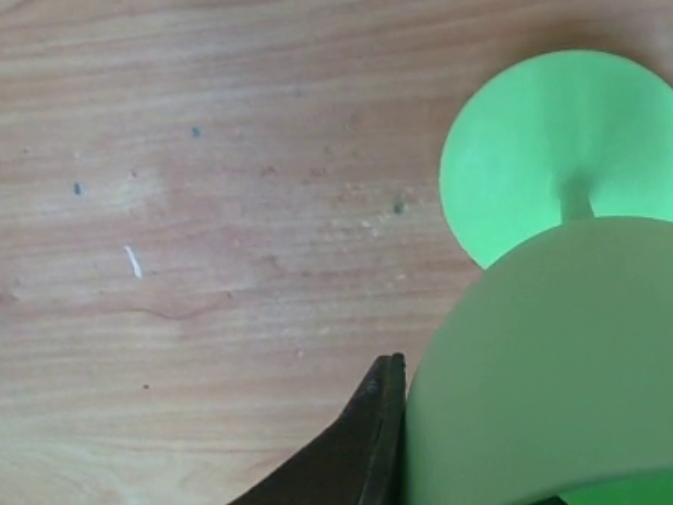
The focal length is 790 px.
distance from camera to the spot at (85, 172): 26.6 cm
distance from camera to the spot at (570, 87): 21.1 cm
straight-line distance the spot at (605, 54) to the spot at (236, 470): 20.2 cm
